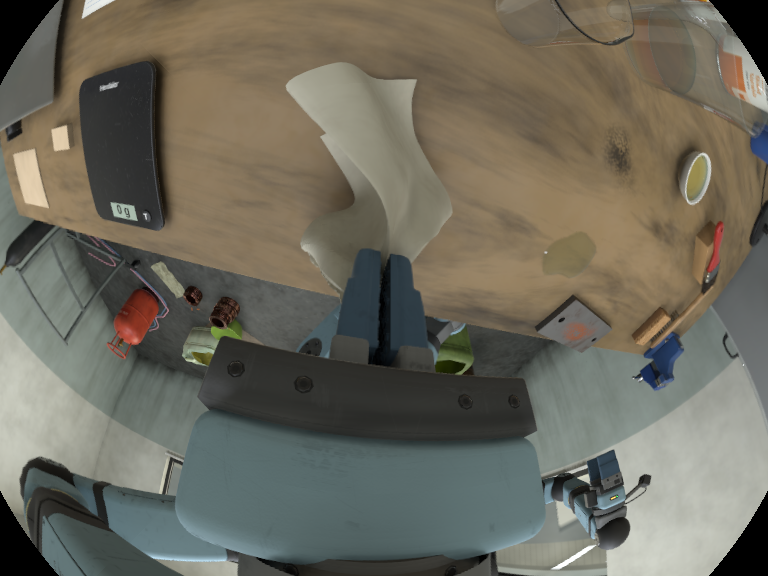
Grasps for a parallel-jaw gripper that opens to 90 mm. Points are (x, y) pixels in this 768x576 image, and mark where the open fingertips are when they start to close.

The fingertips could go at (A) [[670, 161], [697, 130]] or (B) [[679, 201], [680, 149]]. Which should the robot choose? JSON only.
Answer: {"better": "B", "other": "slips"}

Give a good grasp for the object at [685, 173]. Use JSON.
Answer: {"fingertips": [[672, 175], [700, 149]]}

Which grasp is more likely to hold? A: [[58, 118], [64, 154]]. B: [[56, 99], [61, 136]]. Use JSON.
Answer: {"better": "A", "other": "finger_hits_object"}

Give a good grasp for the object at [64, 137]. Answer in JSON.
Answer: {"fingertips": [[62, 118], [66, 153]]}

